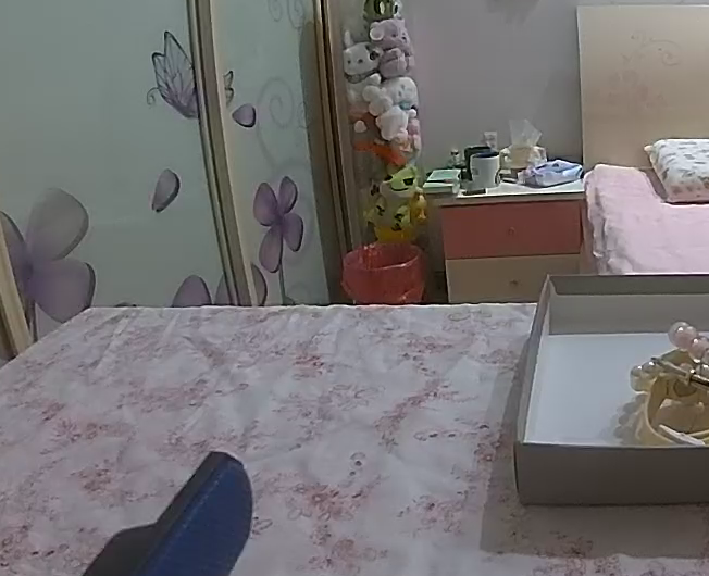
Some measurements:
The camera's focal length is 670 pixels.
[request] What's the range from the camera to the spot at pixel 390,170 in feet? Return JSON.
[reply] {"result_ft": 7.3}
[request] Identify whichever of the spot at pixel 179,104 and the spot at pixel 705,402 lies farther from the camera. Return JSON.
[reply] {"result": "spot at pixel 179,104"}
[request] What's the distance from my viewpoint to the spot at pixel 457,462 in feet? Return JSON.
[reply] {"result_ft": 1.1}
[request] Depth estimate for the spot at pixel 654,448, please. (in feet) Return JSON.
[reply] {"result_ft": 0.8}
[request] Estimate how far from the lens the spot at pixel 495,153 is. (in feet) Return JSON.
[reply] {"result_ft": 6.9}
[request] Give me the range from the camera to the spot at pixel 403,278. (in feet) Return JSON.
[reply] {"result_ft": 6.7}
